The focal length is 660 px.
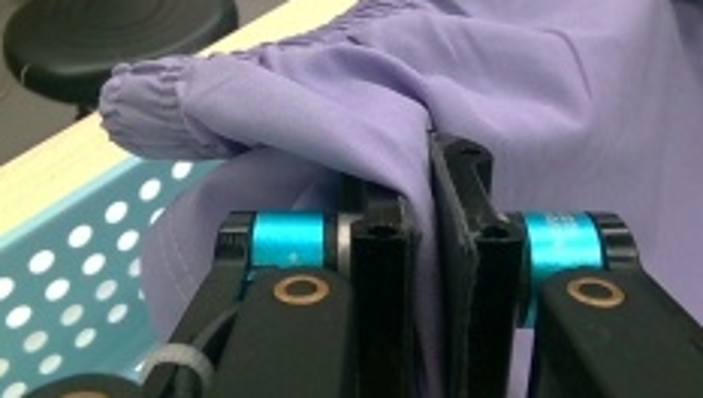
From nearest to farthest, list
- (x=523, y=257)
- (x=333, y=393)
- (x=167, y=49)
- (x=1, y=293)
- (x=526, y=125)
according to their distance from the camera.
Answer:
1. (x=333, y=393)
2. (x=523, y=257)
3. (x=526, y=125)
4. (x=1, y=293)
5. (x=167, y=49)

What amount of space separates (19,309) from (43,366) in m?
0.032

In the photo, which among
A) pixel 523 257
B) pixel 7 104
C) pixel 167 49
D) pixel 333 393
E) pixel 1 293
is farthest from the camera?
pixel 7 104

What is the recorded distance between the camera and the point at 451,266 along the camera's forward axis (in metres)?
0.089

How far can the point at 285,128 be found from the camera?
98mm

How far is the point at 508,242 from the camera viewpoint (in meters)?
0.079

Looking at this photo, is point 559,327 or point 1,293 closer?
point 559,327

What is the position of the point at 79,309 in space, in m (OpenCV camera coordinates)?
(-0.101, 0.041, 0.245)

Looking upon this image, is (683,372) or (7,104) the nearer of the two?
(683,372)

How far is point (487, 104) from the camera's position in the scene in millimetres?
122

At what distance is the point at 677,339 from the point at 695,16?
141 mm

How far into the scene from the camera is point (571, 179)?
12.6cm

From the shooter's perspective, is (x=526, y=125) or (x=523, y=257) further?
(x=526, y=125)

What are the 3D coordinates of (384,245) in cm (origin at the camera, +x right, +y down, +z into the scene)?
(0.4, 0.6, 8.4)

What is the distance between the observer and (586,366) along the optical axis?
0.062m

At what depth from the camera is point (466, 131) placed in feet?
0.375

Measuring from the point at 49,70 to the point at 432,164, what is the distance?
807 millimetres

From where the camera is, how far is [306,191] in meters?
0.105

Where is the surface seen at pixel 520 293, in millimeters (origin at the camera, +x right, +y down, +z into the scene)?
(21, 12, 82)

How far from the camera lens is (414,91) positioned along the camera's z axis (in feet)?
0.395

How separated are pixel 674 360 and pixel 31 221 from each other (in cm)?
20.4

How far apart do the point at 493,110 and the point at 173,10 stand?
0.840 m

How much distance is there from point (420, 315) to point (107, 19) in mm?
882
